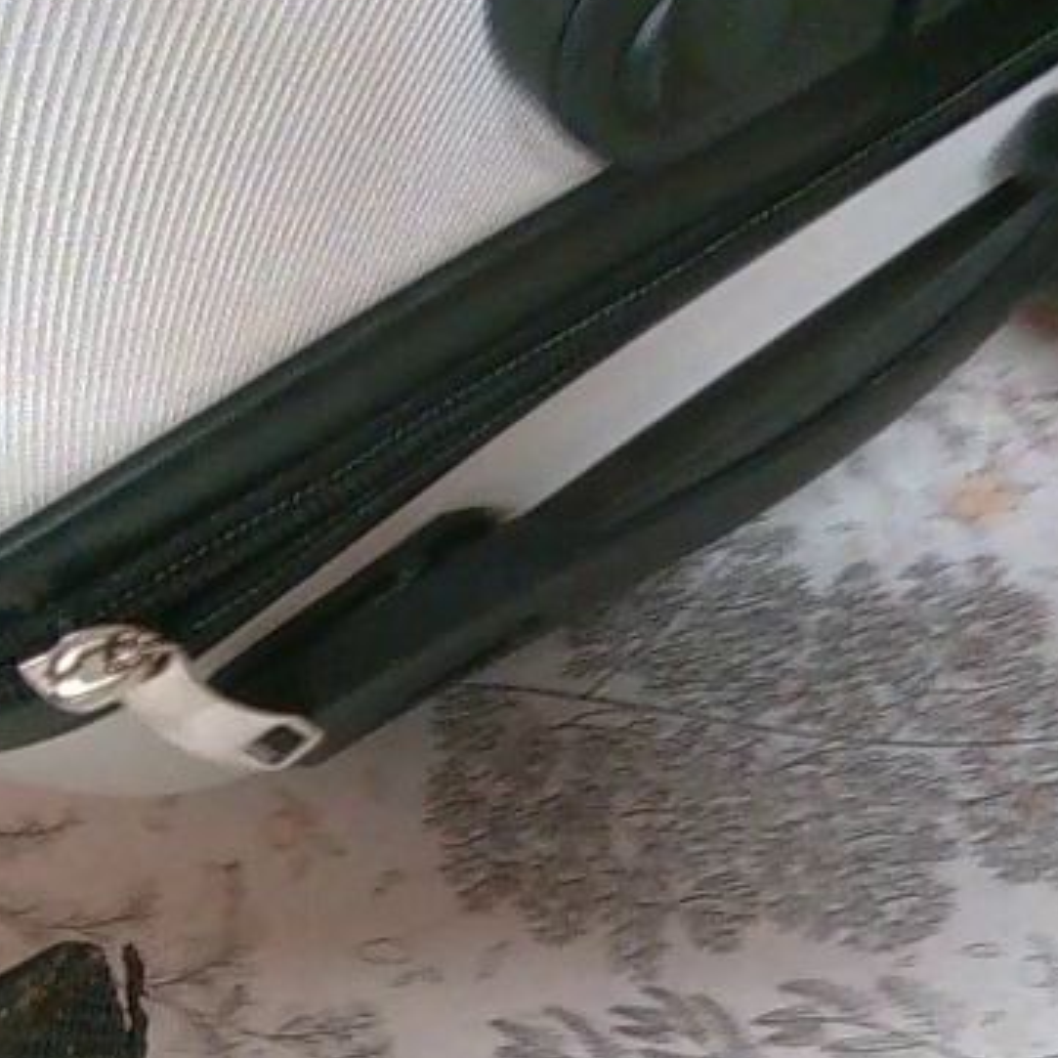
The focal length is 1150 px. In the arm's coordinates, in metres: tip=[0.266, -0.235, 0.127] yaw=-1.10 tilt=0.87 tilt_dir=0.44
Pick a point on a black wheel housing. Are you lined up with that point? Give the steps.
Black wheel housing: at (716, 7)
Spot straight below the gripper: (650, 1054)
Offset right in the picture ~ 0.002 m
Offset up in the picture ~ 0.082 m
Picture right, in the arm's axes = (cos(yaw), sin(yaw)) = (cos(-1.10), sin(-1.10)) = (0.454, -0.891)
Picture up, in the arm's axes = (-sin(yaw), cos(yaw)) = (0.891, 0.454)
Move = offset right * picture right + offset up * picture up = 0.002 * (0.454, -0.891) + 0.082 * (0.891, 0.454) = (0.074, 0.035) m
New position = tip + move = (0.266, -0.235) + (0.074, 0.035) = (0.340, -0.200) m
Distance to move = sqrt(0.074**2 + 0.035**2) = 0.082 m
Lined up (within 0.02 m)? 0.082 >= 0.02, so no
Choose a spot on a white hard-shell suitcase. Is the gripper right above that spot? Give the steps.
White hard-shell suitcase: at (71, 200)
Spot straight below the gripper: (650, 1054)
Offset right in the picture ~ -0.048 m
Offset up in the picture ~ 0.057 m
Picture right, in the arm's axes = (cos(yaw), sin(yaw)) = (cos(-1.10), sin(-1.10)) = (0.454, -0.891)
Picture up, in the arm's axes = (-sin(yaw), cos(yaw)) = (0.891, 0.454)
Move = offset right * picture right + offset up * picture up = -0.048 * (0.454, -0.891) + 0.057 * (0.891, 0.454) = (0.029, 0.069) m
New position = tip + move = (0.266, -0.235) + (0.029, 0.069) = (0.295, -0.166) m
Distance to move = sqrt(0.029**2 + 0.069**2) = 0.075 m
Lined up (within 0.02 m)? 0.075 >= 0.02, so no
